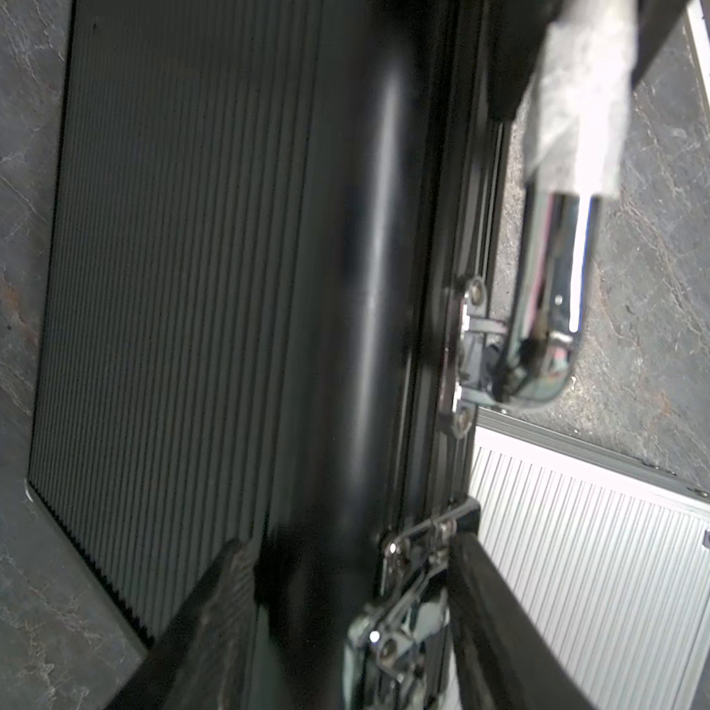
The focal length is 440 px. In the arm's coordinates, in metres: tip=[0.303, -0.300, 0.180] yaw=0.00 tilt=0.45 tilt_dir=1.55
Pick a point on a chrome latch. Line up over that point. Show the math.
Chrome latch: at (399, 621)
Where the gripper would land: (352, 564)
Offset right in the image ≈ 0.010 m
Offset up in the image ≈ -0.006 m
Image right, in the arm's axes = (cos(yaw), sin(yaw)) = (cos(0.00), sin(0.00)) = (1.000, 0.000)
Image up, in the arm's axes = (-sin(yaw), cos(yaw)) = (0.000, 1.000)
Move = offset right × image right + offset up × image up = 0.010 × (1.000, 0.000) + (-0.006) × (0.000, 1.000) = (0.010, -0.006) m
New position = tip + move = (0.303, -0.300) + (0.010, -0.006) = (0.313, -0.306) m
Length of the move = √(0.010² + (-0.006)²) = 0.012 m
Already lined up (within 0.02 m)? 0.012 < 0.02, so yes
